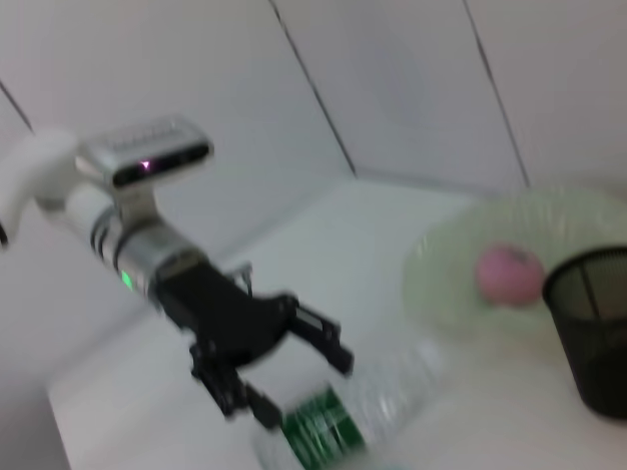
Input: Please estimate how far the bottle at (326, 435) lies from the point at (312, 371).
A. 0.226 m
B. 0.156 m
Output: B. 0.156 m
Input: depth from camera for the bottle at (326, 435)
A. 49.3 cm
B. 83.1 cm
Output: A. 49.3 cm
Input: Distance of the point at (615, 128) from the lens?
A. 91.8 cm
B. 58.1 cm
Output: B. 58.1 cm
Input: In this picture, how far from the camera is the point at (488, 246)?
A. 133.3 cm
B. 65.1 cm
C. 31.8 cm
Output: B. 65.1 cm
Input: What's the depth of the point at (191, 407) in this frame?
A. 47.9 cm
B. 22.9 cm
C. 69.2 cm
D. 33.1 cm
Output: C. 69.2 cm
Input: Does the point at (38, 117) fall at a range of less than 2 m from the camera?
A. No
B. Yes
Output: B. Yes
